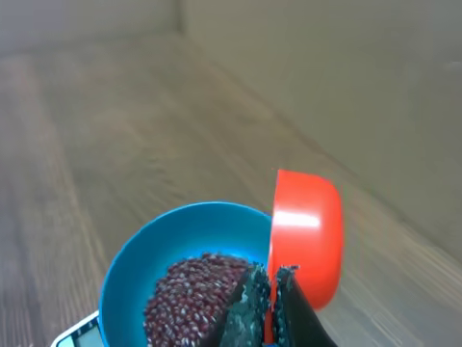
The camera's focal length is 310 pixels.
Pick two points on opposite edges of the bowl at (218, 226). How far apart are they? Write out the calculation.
Physical span ≈ 15.8 cm
Edge pixels: (99, 316), (256, 210)
Span in the image = √((256 - 99)² + (316 - 210)²) = 189 px
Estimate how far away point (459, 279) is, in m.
0.401
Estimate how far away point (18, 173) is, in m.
0.466
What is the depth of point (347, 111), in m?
0.479
